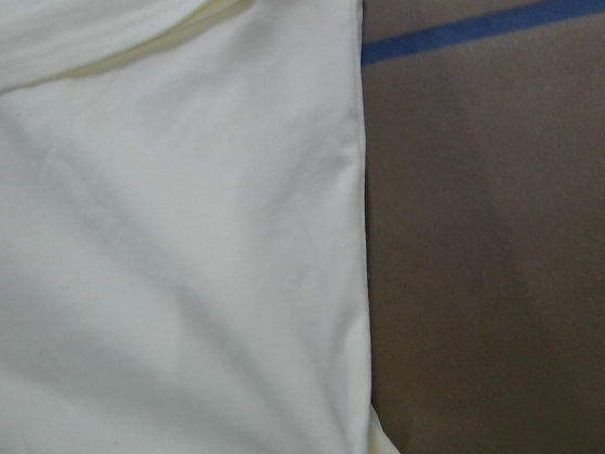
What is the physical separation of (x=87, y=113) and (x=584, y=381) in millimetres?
262

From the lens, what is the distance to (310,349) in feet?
0.695

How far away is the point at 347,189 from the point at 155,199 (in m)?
0.095

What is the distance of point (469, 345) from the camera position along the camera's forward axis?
0.197m

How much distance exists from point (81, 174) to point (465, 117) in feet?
0.630

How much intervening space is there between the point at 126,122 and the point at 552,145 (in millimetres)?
200

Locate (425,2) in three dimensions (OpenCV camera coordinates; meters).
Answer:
(0.054, -0.099, 0.217)

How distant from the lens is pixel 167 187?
24.3cm

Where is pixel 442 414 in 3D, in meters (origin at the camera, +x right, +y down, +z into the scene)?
(0.056, 0.075, 0.198)

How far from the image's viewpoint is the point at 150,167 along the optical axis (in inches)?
9.75

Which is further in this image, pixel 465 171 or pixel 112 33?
pixel 112 33

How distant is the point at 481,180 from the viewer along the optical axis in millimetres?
203

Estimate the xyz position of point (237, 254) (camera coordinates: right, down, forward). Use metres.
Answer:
(-0.029, 0.012, 0.226)

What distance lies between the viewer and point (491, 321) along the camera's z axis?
196 millimetres

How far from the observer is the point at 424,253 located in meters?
0.207

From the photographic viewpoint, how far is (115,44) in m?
0.259

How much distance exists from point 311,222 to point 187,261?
62 mm

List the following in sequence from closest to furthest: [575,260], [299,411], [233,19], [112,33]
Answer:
1. [575,260]
2. [299,411]
3. [233,19]
4. [112,33]

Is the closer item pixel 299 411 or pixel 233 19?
pixel 299 411

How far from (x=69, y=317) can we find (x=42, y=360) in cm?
2.9

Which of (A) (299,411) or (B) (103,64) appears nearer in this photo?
(A) (299,411)

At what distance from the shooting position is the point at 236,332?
0.729 ft

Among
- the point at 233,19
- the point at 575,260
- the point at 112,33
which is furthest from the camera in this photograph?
the point at 112,33
